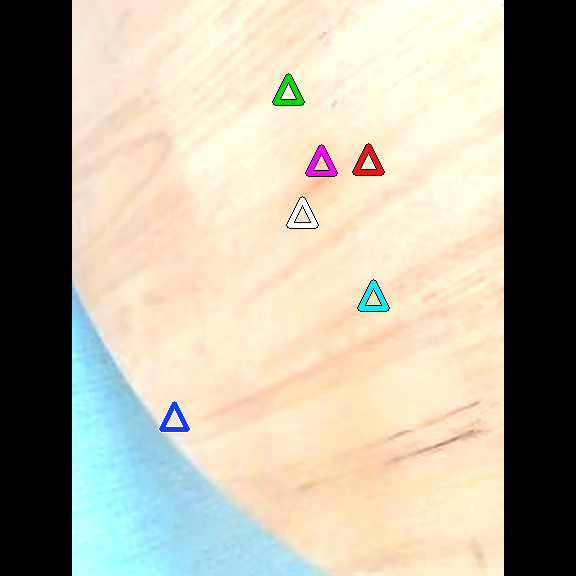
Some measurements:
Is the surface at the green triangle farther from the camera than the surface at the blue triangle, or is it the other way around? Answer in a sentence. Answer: Between the surface at the green triangle and the surface at the blue triangle, the more distant from the lens is the surface at the blue triangle.
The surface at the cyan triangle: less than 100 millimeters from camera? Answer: No
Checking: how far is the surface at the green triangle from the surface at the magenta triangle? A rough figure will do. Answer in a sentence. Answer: A string stretched from the surface at the green triangle to the surface at the magenta triangle would measure 33 millimeters.
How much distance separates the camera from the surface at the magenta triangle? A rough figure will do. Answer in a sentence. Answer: From the look of it, the surface at the magenta triangle is 256 millimeters from the camera.
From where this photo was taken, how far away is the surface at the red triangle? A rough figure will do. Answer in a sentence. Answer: In camera coordinates, the surface at the red triangle has a depth of 242 millimeters.
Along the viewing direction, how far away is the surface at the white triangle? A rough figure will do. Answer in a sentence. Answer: The depth of the surface at the white triangle is 265 millimeters.
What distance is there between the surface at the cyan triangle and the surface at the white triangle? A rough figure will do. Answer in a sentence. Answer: A string stretched from the surface at the cyan triangle to the surface at the white triangle would measure 44 millimeters.
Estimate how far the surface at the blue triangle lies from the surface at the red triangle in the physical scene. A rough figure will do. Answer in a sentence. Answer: The real-world distance between the surface at the red triangle and the surface at the blue triangle is approximately 156 millimeters.
